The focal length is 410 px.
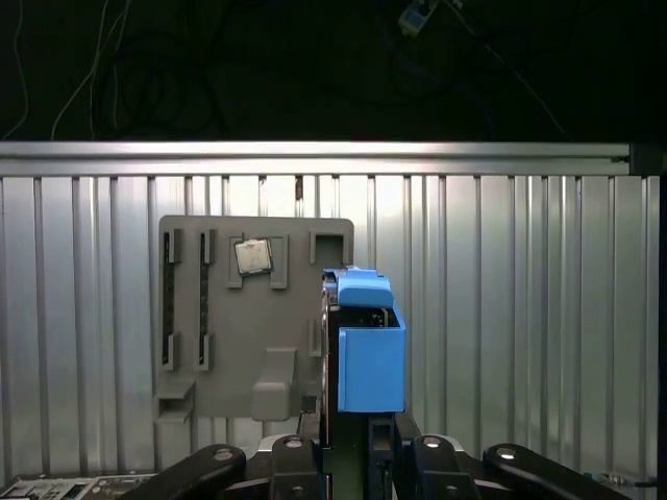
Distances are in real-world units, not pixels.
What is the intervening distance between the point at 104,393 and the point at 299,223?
0.283 meters

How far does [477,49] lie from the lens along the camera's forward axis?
1268mm

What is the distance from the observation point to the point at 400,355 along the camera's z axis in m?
0.116

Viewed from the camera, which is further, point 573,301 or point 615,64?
point 615,64

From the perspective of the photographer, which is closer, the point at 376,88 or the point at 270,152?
the point at 270,152

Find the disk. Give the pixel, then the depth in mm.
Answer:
(368,349), 115 mm

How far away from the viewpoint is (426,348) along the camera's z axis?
0.463 m

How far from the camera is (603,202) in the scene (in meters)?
0.471

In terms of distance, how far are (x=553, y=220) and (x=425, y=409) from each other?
26.1 centimetres

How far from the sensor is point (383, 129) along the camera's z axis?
1.256m

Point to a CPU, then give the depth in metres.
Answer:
(252,256), 0.431 metres

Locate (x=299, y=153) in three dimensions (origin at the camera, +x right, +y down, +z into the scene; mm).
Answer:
(-37, -111, 452)

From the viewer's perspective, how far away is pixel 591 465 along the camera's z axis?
47.5 cm

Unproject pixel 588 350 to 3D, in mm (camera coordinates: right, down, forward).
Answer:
(295, 110, 472)

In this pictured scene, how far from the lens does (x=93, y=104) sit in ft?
4.021

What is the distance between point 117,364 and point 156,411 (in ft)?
0.268

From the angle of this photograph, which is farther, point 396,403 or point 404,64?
point 404,64

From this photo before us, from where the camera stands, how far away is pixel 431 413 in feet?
1.522

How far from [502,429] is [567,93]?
3.979ft
